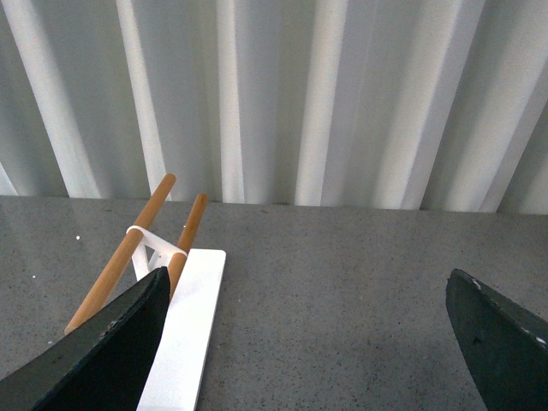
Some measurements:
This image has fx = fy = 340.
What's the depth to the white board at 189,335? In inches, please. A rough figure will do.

15

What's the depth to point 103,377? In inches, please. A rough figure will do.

3

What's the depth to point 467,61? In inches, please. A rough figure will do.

22

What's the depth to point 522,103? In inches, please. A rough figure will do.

21

